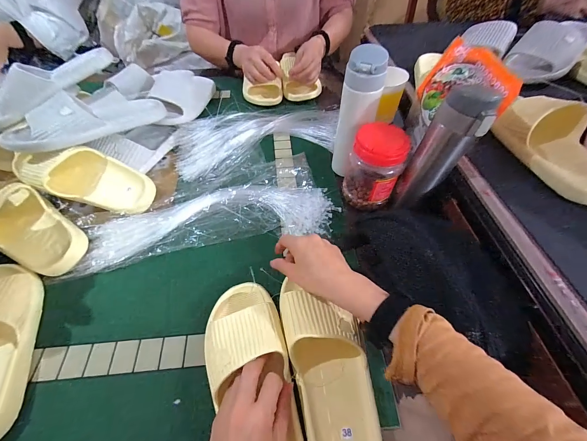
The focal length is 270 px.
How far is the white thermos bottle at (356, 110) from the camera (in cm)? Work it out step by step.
Endpoints: (366, 44), (343, 176)
Real size ≈ 23.7 cm
Apparent size = √((366 - 343)² + (176 - 44)²) = 134 px
Distance = focal length · real size / apparent size = 270 · 23.7 / 134 = 47.8 cm
